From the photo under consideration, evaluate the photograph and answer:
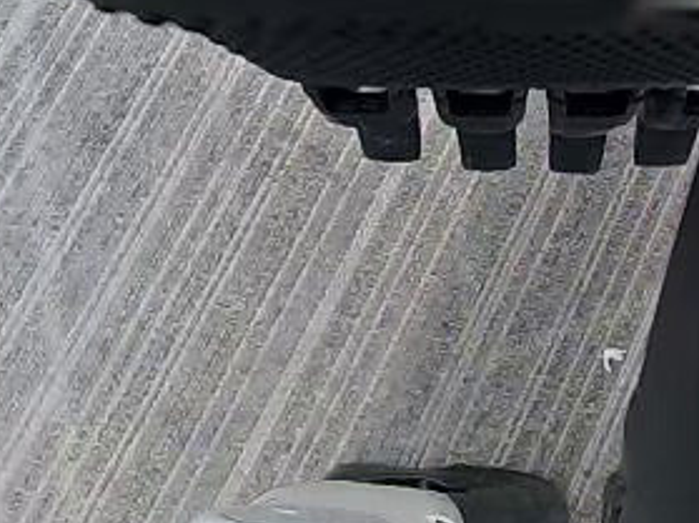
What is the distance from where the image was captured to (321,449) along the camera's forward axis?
1.976 feet

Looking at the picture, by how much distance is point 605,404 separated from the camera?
581mm

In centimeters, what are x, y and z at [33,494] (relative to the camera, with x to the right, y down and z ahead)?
(-22.9, 17.6, 62.3)

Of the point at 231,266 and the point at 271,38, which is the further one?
the point at 231,266

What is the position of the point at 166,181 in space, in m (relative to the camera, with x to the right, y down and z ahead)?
(-0.139, -0.063, 0.644)

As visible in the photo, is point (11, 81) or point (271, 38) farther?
point (11, 81)

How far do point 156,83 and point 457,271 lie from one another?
0.284 meters

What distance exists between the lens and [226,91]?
64.9 cm

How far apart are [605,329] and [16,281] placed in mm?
463

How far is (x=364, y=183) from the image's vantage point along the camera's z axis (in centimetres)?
62.7

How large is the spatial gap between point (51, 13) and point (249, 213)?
22.4 centimetres

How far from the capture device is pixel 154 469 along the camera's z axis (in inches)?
24.19

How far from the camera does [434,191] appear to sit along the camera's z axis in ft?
2.035

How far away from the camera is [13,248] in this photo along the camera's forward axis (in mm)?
649

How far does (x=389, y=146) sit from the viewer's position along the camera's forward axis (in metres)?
0.128

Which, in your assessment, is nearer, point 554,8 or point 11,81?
point 554,8

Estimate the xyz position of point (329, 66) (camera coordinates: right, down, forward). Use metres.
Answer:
(-0.001, -0.018, 0.071)

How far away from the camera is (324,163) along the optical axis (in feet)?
2.077

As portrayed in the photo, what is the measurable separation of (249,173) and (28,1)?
0.725 ft

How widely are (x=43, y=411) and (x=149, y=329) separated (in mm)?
96

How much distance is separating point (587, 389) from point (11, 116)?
50.6 centimetres
